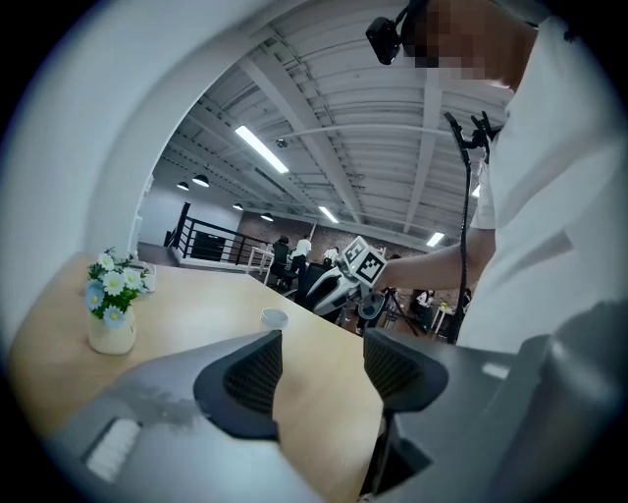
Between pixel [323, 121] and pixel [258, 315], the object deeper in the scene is pixel [323, 121].
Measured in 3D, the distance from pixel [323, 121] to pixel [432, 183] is 2.11 m.
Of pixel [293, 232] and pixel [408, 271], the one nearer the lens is pixel [408, 271].
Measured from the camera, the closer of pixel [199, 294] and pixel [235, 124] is pixel [199, 294].
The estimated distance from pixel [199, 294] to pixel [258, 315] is 0.26 m.
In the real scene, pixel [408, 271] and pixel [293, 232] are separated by 4.76 m, point to point.
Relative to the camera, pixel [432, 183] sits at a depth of 2.10 m.
